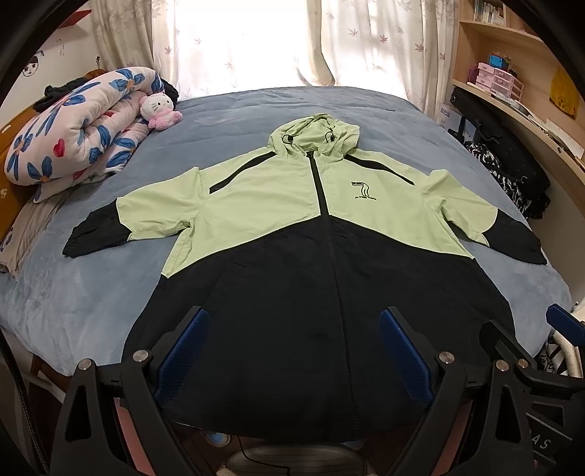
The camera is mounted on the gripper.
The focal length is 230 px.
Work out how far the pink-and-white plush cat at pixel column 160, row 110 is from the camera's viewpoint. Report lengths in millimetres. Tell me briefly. About 656 millimetres from the camera.
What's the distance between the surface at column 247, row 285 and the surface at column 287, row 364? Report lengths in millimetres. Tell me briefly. 112 millimetres or so.
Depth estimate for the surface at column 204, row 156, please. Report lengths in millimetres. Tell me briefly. Approximately 532 millimetres.
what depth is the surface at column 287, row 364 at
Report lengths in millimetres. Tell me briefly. Approximately 215 millimetres.
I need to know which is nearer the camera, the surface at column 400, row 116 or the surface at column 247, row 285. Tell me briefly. Closer: the surface at column 247, row 285
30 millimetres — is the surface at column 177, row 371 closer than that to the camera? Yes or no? no
